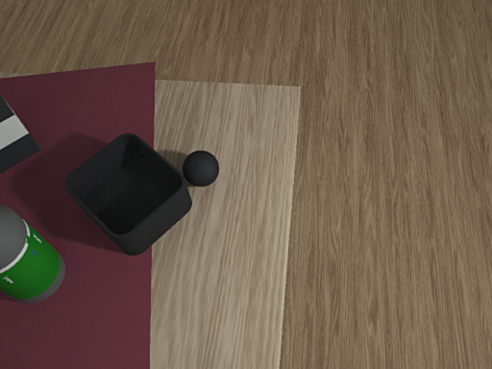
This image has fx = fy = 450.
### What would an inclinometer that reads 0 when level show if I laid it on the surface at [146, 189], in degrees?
0 deg

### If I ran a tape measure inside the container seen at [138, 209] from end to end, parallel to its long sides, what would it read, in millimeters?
104 millimetres

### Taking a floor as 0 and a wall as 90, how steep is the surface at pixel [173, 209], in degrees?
90 deg

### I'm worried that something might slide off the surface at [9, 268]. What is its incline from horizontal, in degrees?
90 deg

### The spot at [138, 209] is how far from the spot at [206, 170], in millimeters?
92 millimetres

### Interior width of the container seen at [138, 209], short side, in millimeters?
93 millimetres

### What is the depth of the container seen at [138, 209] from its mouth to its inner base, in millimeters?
46 millimetres

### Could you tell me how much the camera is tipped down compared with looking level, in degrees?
59 deg

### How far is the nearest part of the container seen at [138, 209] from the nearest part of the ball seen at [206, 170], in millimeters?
6 millimetres

